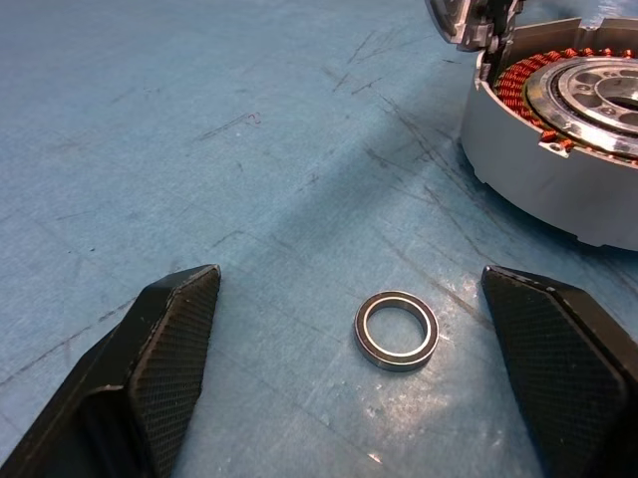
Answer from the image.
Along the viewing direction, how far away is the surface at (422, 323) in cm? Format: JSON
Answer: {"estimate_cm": 10.0}
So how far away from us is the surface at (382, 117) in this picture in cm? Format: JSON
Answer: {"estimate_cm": 16.5}
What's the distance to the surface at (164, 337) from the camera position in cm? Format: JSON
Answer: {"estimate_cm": 7.0}
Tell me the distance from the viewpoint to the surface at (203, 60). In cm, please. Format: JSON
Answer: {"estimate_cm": 20.8}
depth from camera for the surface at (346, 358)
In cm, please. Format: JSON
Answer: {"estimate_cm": 9.5}
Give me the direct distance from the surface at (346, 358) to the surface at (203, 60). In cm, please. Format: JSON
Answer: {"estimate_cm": 18.1}
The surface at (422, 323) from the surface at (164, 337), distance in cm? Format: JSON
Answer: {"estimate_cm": 6.1}
